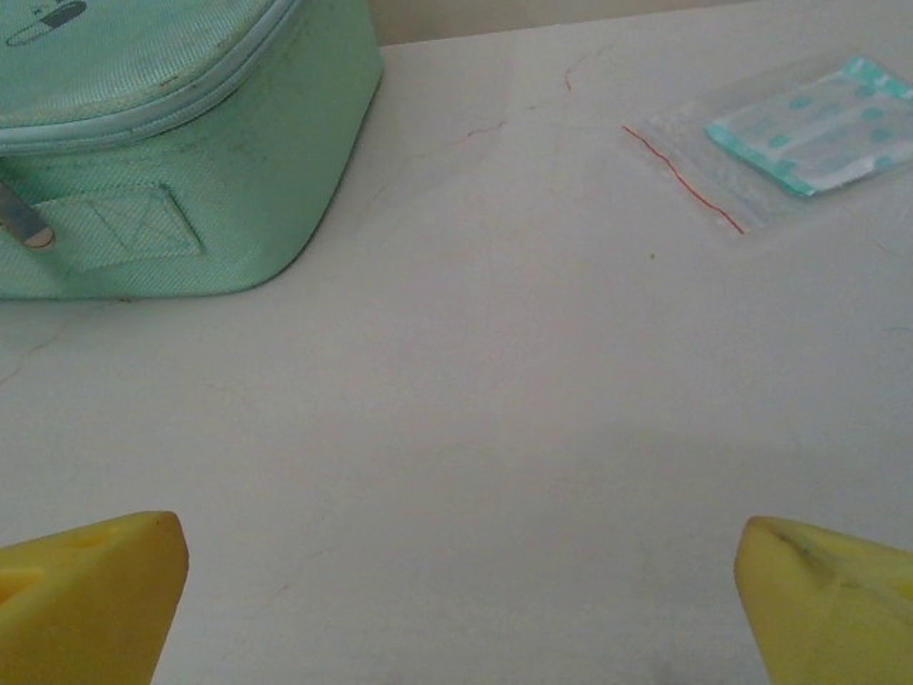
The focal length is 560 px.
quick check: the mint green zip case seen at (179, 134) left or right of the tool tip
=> left
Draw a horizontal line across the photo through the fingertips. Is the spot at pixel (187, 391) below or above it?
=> Above
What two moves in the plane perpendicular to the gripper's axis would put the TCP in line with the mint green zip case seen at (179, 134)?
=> 96 millimetres left; 50 millimetres up
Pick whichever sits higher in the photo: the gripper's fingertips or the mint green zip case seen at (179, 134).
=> The mint green zip case seen at (179, 134)
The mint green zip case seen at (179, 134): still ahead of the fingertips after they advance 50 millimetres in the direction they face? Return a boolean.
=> True
